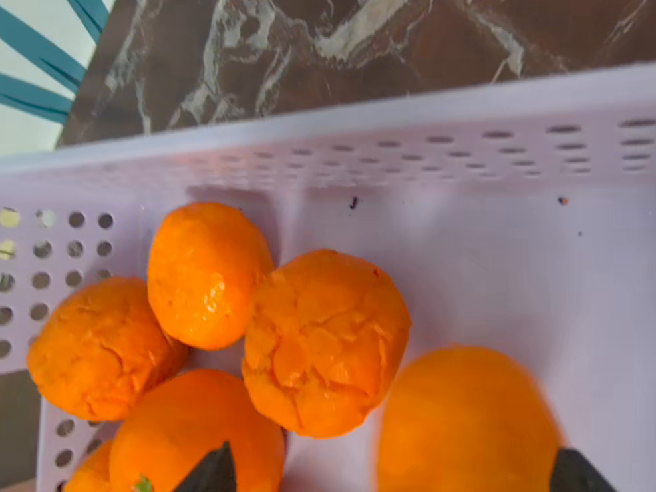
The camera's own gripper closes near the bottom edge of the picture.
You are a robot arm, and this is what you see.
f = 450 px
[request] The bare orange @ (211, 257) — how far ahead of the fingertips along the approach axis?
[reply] 4 inches
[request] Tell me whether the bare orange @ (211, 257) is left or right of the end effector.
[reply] left
